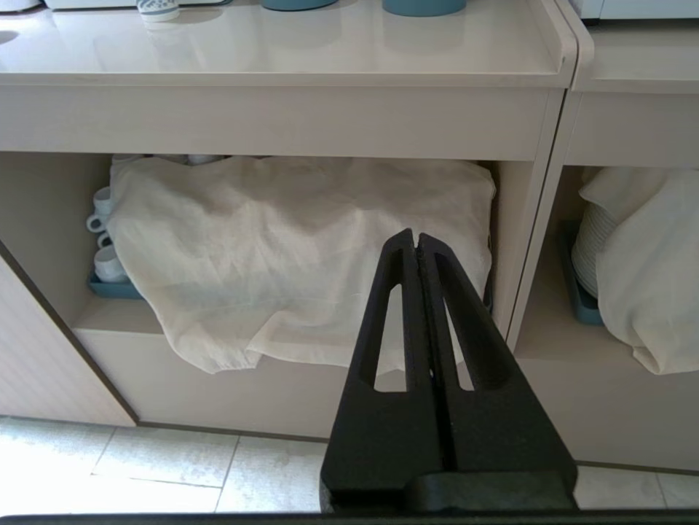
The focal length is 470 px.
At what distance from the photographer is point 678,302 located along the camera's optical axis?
0.745m

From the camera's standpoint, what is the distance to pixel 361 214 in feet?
2.568

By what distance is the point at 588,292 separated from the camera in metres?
0.854

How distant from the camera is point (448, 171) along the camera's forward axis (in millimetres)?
827

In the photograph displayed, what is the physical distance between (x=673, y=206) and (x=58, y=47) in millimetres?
868

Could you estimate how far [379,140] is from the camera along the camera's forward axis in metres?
0.557

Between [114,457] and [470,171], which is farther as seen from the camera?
[114,457]

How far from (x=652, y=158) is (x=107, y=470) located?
126.5 cm

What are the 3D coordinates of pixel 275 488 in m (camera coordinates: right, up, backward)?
(-0.163, -0.505, -1.065)

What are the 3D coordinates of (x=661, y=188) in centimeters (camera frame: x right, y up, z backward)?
(44.9, 10.6, -65.2)

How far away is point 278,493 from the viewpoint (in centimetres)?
105.6

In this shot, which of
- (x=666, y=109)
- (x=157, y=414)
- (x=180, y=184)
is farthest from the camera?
(x=157, y=414)

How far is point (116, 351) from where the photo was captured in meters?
0.975

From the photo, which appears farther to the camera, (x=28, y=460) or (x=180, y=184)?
(x=28, y=460)

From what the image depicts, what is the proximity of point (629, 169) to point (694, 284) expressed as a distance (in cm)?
22.0

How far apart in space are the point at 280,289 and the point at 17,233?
0.446 metres

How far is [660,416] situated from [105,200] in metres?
1.142

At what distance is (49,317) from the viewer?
901mm

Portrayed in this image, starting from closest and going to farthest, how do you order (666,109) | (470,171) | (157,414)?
(666,109), (470,171), (157,414)

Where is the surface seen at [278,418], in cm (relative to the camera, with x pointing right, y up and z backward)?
(-15.5, -34.6, -106.5)

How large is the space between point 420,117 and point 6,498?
1.262m

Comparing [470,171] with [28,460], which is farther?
[28,460]

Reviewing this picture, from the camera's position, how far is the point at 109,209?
0.945 m
